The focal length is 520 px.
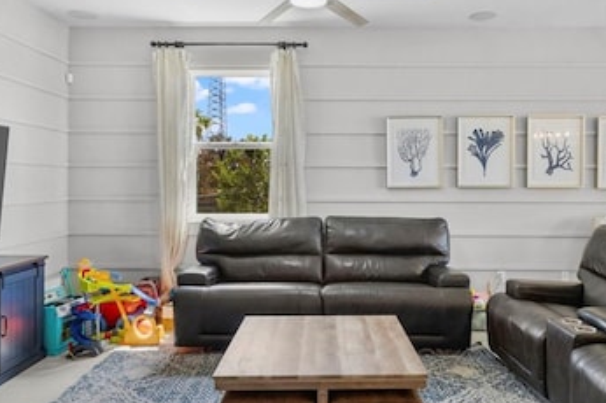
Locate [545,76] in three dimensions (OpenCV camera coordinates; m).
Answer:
(2.37, -1.23, 5.03)

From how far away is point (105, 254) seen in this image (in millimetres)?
5192

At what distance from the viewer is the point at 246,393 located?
2441 mm

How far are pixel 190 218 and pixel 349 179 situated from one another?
1.62 meters

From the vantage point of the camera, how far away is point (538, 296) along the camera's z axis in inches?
144

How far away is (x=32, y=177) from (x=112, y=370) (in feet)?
6.25

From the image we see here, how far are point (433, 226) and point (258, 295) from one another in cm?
166

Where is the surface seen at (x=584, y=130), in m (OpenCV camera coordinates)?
(2.74, -0.69, 5.01)

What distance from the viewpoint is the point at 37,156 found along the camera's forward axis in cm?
458

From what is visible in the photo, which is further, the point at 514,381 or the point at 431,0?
the point at 431,0

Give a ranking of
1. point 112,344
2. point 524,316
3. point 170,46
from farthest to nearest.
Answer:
point 170,46 → point 112,344 → point 524,316

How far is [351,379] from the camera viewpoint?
2.32 m

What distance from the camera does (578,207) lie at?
5065 mm

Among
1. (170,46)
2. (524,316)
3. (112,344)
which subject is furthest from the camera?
(170,46)

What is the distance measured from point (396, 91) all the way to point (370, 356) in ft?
10.4

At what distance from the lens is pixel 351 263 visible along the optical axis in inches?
175

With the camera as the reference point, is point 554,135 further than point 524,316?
Yes

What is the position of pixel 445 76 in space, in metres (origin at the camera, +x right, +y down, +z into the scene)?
(1.41, -1.24, 5.07)

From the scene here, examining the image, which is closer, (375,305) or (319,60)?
(375,305)

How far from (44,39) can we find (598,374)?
4820 millimetres

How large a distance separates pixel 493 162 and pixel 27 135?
166 inches

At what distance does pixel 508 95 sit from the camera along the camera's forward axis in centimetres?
505

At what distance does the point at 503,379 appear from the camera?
3.39 m
